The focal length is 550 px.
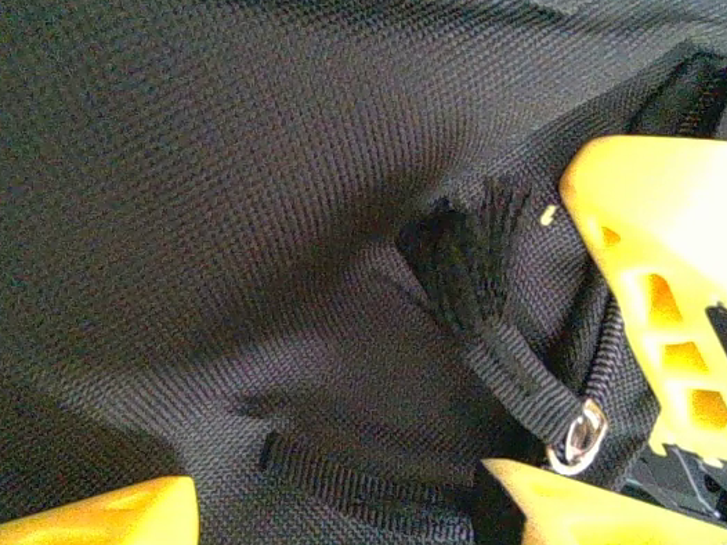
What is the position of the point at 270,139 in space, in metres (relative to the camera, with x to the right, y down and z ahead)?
(-0.013, -0.018, 0.073)

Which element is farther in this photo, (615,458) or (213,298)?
(615,458)

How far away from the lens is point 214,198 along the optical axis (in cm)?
7.2

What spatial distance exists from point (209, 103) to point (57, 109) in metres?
0.019

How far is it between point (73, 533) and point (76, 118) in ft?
0.176

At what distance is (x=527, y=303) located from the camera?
106mm

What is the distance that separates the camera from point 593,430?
0.104 meters

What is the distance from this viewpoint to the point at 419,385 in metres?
0.102

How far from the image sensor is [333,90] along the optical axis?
0.075 m

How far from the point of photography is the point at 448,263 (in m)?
0.095

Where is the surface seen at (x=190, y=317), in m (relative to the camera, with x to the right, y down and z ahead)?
(-0.025, 0.007, 0.077)

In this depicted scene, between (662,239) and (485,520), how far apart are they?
0.056 metres

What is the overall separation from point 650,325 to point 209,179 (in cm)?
8.5

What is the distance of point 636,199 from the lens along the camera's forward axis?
0.333ft

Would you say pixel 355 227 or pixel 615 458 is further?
pixel 615 458

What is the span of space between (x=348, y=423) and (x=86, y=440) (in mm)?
43

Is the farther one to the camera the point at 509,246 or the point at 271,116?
the point at 509,246

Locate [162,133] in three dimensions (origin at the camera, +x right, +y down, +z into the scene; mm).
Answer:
(-25, -17, 67)

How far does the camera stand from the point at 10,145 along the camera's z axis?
6.6 cm

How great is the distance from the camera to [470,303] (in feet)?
0.311

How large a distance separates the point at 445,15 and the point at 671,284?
60 millimetres
